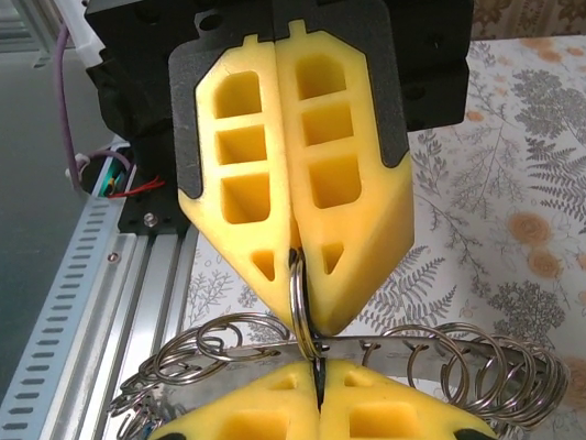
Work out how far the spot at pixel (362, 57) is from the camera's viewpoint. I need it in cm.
approx. 9.1 centimetres
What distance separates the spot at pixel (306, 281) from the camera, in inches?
approx. 3.4 inches
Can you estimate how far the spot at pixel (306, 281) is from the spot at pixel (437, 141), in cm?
approx. 44.6 centimetres
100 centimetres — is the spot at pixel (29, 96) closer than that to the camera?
yes
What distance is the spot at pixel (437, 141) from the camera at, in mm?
approx. 489 millimetres
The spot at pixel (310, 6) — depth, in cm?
approx. 9.7 centimetres
